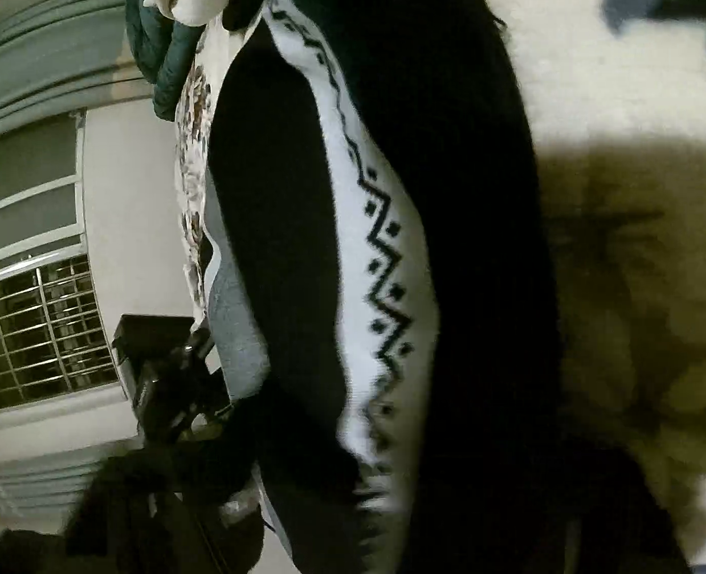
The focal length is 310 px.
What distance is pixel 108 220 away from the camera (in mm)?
1053

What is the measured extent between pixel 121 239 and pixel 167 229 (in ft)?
0.76

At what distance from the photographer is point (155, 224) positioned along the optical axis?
3.750 ft

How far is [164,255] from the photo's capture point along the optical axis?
1172 mm

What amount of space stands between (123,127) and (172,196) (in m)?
0.46

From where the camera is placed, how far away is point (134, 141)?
1.06 metres

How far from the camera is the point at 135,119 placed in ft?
3.42

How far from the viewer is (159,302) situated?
3.787 feet

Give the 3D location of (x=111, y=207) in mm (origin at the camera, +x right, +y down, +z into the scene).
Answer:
(-1084, -352, 1056)

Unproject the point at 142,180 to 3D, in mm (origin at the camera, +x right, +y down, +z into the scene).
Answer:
(-949, -474, 1112)

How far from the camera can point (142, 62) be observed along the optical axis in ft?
1.80

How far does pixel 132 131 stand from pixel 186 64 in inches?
33.93

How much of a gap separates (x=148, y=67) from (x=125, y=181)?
690mm

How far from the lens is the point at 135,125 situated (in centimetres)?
105.2
